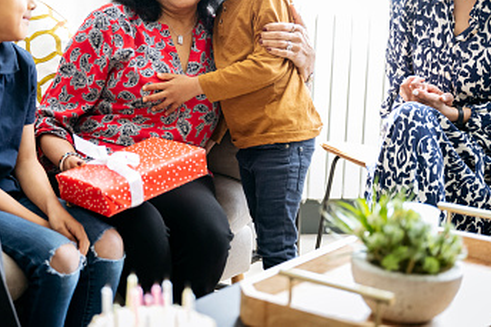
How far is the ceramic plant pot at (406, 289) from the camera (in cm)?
108.9
